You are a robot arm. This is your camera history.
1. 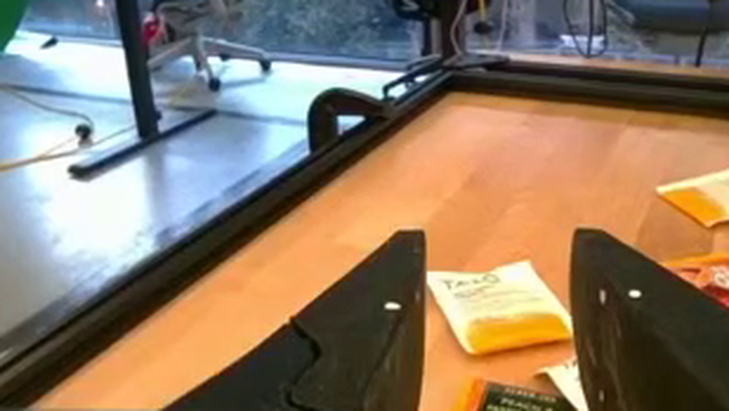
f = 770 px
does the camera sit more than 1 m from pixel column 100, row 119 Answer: Yep
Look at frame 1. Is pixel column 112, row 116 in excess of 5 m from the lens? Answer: Nope
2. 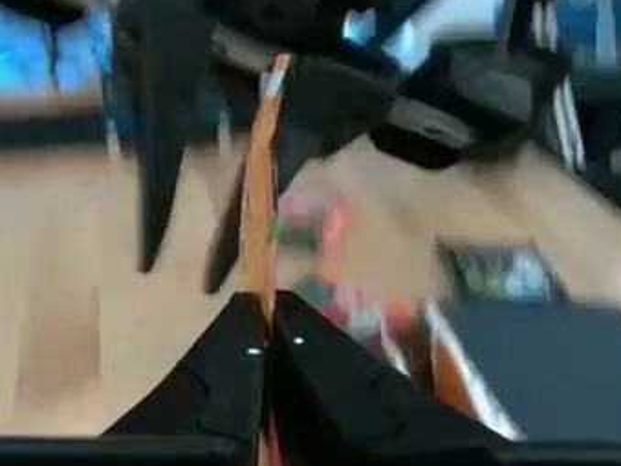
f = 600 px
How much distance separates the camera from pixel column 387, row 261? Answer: Approx. 0.45 m
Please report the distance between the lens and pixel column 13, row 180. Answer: Approx. 0.49 m
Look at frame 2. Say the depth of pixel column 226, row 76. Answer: Approx. 0.20 m
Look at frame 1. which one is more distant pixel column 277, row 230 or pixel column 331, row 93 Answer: Pixel column 331, row 93
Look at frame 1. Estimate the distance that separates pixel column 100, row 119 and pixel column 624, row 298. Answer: Approx. 3.64 m
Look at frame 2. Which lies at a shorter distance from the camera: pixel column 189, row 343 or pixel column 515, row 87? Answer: Pixel column 515, row 87
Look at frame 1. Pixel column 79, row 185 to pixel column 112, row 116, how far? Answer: Approx. 0.75 m
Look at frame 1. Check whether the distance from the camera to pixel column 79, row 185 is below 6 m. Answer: Yep
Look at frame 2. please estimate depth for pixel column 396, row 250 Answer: Approx. 0.46 m
